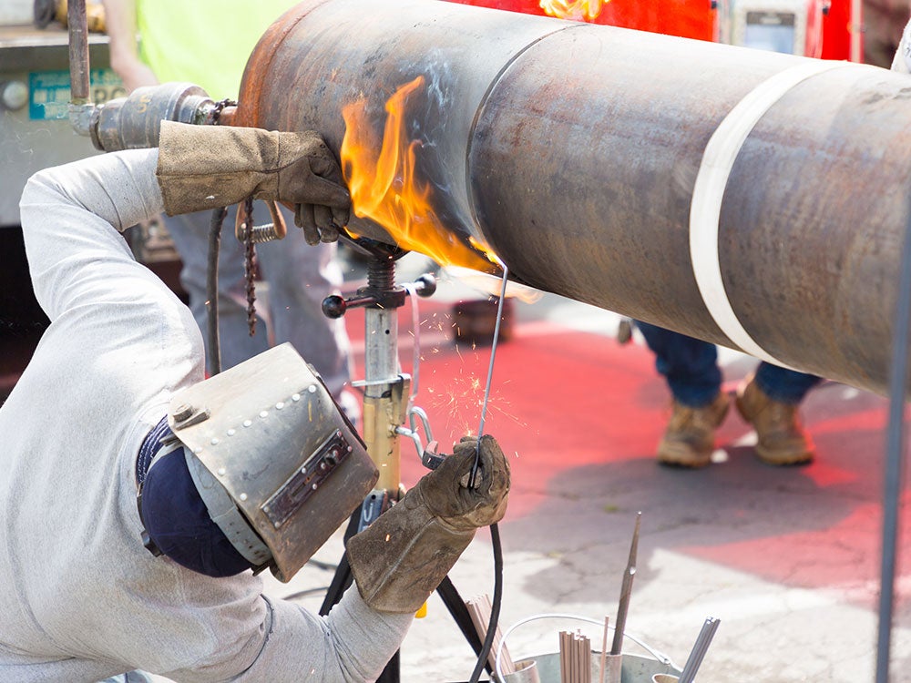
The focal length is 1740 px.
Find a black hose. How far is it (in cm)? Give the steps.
Position in the image: (213, 294)
Edge pixels: (211, 376), (215, 208)
Span in pixels = √((215 − 211)² + (376 − 208)²) = 168 px
True span ≈ 29.1 cm
Distance from the camera = focal length × true span / span in pixels = 1740 × 29.1 / 168 = 301.4 cm
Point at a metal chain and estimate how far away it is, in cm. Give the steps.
Position in the image: (249, 268)
Edge pixels: (249, 197), (250, 335)
Span in pixels = √((250 − 249)² + (335 − 197)²) = 138 px
True span ≈ 23.4 cm
Distance from the camera = focal length × true span / span in pixels = 1740 × 23.4 / 138 = 295.0 cm
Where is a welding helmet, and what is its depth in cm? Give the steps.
Position in the image: (271, 458)
Edge pixels: (230, 369), (313, 551)
Span in pixels = √((313 − 230)² + (551 − 369)²) = 200 px
True span ≈ 27.8 cm
Distance from the camera = focal length × true span / span in pixels = 1740 × 27.8 / 200 = 241.9 cm
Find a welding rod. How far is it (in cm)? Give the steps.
Position in the image: (488, 373)
Edge pixels: (470, 488), (505, 264)
Span in pixels = √((505 − 470)² + (488 − 264)²) = 227 px
True span ≈ 32.7 cm
Distance from the camera = focal length × true span / span in pixels = 1740 × 32.7 / 227 = 250.7 cm
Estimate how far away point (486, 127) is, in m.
2.311
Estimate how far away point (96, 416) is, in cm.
251.8
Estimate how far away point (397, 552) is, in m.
2.587
